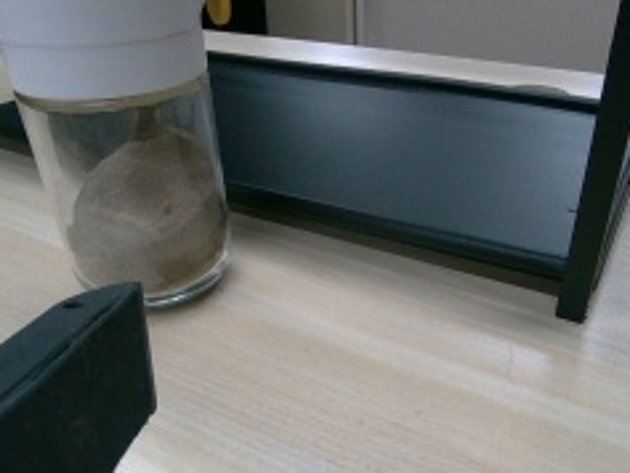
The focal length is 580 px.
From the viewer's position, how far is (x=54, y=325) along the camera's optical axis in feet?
0.25

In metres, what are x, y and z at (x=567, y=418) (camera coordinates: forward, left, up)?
(0.205, -0.094, -0.068)

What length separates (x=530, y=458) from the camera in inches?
7.53

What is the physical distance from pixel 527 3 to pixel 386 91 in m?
1.14

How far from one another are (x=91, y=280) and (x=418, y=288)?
15.4 cm

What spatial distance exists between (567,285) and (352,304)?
9.8cm

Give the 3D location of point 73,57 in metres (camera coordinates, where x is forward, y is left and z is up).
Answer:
(0.219, 0.086, 0.064)

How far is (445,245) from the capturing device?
0.29 meters

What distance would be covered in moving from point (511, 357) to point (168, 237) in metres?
0.16

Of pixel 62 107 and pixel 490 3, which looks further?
pixel 490 3

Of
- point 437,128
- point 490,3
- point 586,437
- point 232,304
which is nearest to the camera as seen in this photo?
point 586,437

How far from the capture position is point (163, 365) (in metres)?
0.24

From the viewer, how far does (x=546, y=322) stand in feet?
0.83

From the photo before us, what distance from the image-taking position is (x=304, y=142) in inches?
16.71

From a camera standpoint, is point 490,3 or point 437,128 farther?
point 490,3

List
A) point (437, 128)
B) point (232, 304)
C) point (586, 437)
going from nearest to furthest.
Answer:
point (586, 437)
point (232, 304)
point (437, 128)

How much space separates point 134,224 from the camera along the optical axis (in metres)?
0.25

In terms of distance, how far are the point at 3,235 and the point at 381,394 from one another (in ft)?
0.82

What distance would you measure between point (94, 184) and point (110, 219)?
0.02 m

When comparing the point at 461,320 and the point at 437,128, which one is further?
the point at 437,128

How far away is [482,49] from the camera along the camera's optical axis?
1572 millimetres

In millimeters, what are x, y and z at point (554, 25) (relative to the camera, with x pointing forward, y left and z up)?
(1431, -605, 534)

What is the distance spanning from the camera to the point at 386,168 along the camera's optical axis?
37.9cm
